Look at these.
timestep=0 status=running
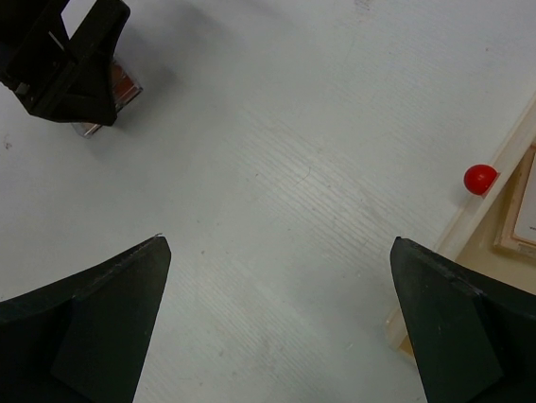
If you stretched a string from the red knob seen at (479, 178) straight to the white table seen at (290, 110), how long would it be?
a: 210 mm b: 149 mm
b

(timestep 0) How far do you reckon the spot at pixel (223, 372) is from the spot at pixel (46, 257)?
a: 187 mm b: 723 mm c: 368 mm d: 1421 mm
a

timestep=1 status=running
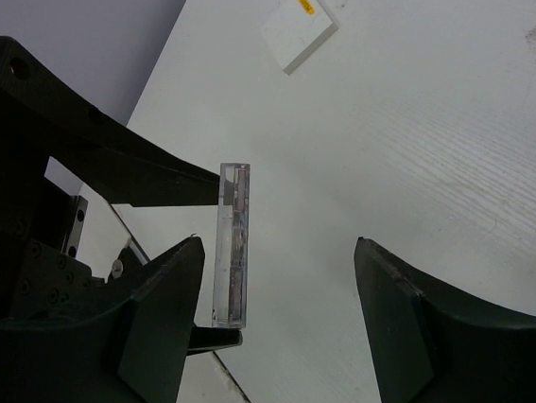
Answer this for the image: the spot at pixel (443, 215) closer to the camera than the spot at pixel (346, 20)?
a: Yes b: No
a

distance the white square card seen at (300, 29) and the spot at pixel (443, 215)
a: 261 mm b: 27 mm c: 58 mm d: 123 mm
a

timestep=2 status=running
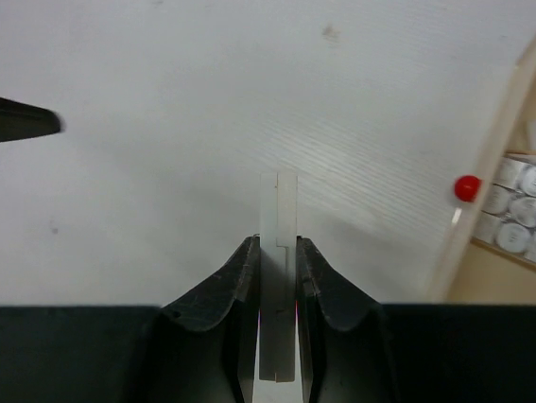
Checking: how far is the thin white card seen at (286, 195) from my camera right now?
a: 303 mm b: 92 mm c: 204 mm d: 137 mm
d

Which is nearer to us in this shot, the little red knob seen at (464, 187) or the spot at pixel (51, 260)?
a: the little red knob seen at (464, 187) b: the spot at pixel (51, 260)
a

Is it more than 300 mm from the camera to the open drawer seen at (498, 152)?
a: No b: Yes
a

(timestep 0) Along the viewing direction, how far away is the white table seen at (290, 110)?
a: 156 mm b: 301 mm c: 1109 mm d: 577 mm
b

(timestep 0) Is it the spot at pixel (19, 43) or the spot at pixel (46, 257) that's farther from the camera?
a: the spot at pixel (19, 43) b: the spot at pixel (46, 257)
b

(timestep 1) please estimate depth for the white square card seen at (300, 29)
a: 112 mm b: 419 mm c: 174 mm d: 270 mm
b

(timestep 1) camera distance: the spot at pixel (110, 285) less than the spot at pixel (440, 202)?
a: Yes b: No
a

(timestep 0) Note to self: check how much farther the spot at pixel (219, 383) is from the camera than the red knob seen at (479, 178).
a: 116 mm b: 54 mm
b

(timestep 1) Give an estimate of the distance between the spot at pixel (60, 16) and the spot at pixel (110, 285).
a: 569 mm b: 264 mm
a

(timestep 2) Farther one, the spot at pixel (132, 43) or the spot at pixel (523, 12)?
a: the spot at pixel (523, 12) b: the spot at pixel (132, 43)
b

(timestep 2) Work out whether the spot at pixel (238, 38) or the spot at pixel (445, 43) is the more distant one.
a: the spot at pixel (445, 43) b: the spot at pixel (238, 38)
b

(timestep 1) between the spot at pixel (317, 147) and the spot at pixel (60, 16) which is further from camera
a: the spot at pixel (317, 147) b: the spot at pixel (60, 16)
b

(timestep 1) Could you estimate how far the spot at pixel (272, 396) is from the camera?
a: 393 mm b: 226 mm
a

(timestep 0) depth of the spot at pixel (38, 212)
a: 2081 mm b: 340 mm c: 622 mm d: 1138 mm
b

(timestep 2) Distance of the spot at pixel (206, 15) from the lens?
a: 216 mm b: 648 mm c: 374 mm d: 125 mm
c

